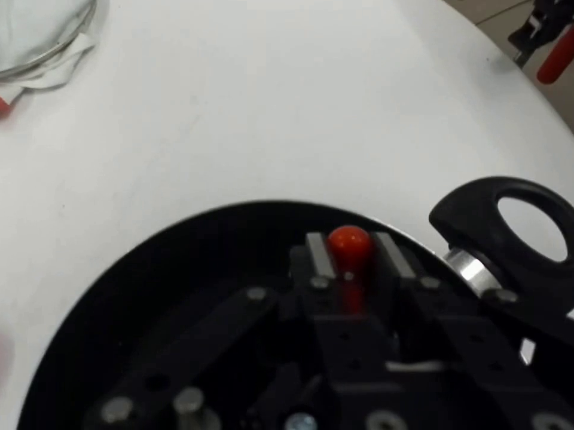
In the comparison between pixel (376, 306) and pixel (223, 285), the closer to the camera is pixel (376, 306).
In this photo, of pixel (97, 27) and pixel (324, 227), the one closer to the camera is pixel (324, 227).
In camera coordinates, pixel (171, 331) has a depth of 292mm.
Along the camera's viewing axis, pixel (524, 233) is 356mm out.
